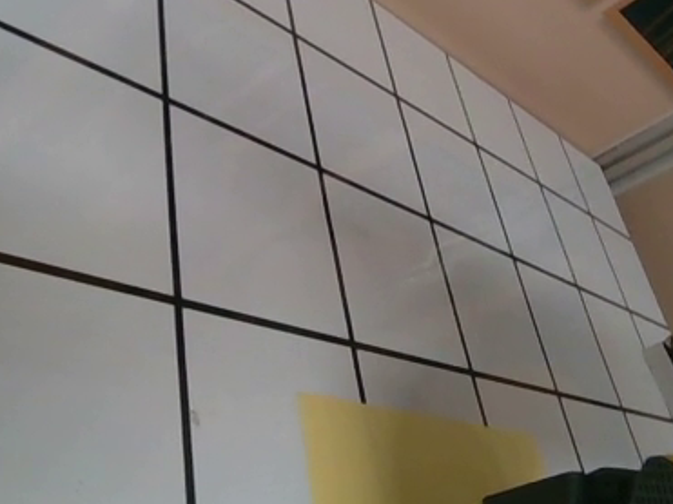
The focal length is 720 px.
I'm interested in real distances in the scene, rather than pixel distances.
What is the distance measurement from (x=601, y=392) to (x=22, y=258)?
43.5 cm

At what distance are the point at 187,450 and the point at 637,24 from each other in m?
0.62

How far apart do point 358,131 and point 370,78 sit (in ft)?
0.21

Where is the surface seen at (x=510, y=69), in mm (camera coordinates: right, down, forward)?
(165, -174, 694)

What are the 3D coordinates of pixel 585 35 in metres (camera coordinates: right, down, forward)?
(0.232, -0.204, 0.685)

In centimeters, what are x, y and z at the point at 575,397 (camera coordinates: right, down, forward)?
(15.9, 9.7, 49.7)

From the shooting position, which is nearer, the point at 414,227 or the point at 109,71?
the point at 109,71

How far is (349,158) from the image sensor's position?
0.41 meters

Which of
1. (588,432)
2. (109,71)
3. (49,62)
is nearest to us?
(49,62)

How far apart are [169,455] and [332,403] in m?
0.09

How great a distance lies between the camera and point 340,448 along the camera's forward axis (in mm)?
300

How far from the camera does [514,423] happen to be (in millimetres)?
418

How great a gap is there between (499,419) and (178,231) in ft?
0.72

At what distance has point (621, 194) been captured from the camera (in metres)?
0.87

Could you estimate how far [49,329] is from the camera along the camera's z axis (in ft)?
0.73

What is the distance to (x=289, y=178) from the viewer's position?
0.36 m

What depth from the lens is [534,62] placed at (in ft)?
2.30

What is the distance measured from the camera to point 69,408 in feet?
0.71

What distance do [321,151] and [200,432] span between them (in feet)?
0.62

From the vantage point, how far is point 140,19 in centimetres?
32.6

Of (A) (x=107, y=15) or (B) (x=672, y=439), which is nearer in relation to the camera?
(A) (x=107, y=15)

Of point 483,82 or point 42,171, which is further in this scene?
point 483,82

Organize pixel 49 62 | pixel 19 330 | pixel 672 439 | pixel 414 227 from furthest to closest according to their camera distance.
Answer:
pixel 672 439 > pixel 414 227 > pixel 49 62 > pixel 19 330
